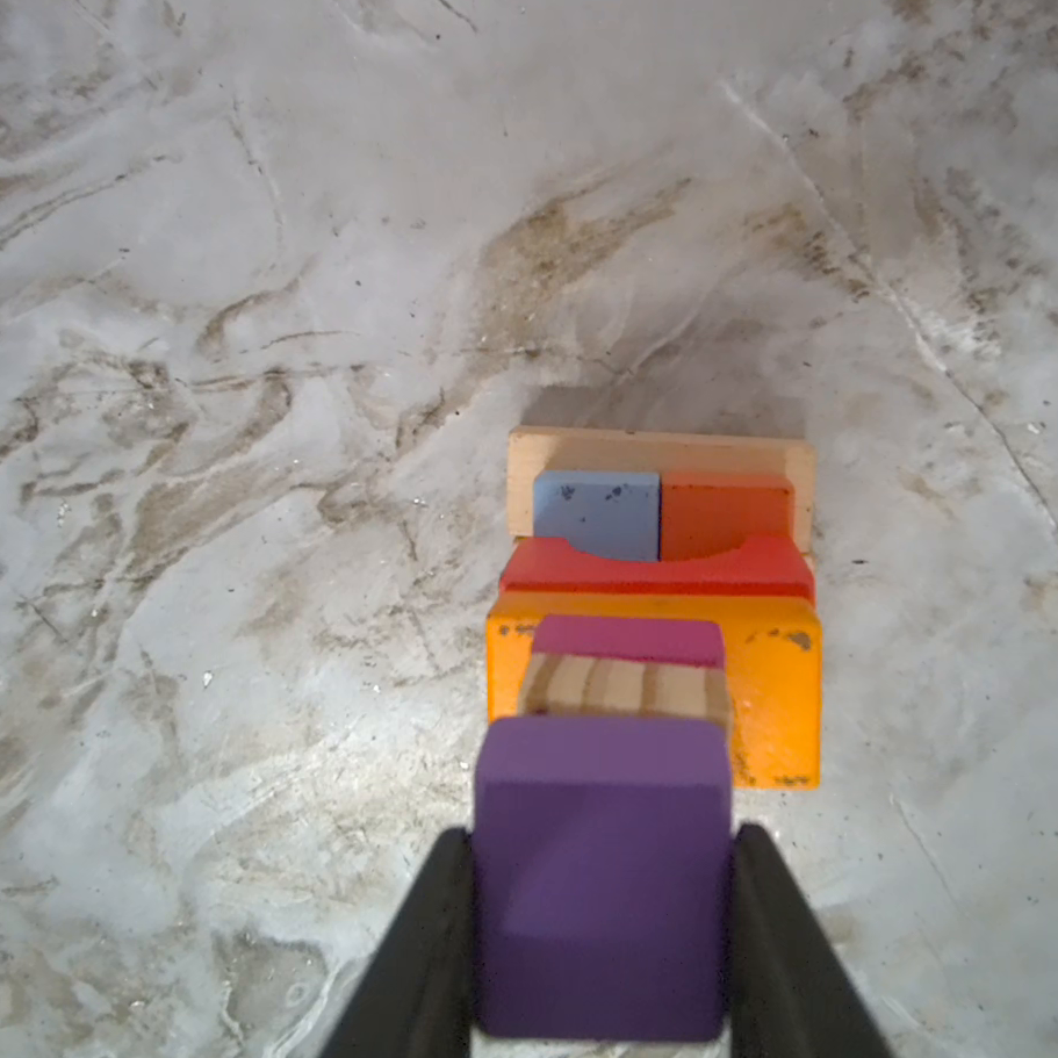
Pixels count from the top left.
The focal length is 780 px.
* **the purple cube at x=601, y=793 width:** 2.8 cm
* **the purple cube at x=601, y=793 camera range:** 8.7 cm
* **the orange block at x=717, y=508 camera depth:** 17.4 cm
* **straight-line distance the purple cube at x=601, y=793 to the orange block at x=717, y=508:** 9.4 cm
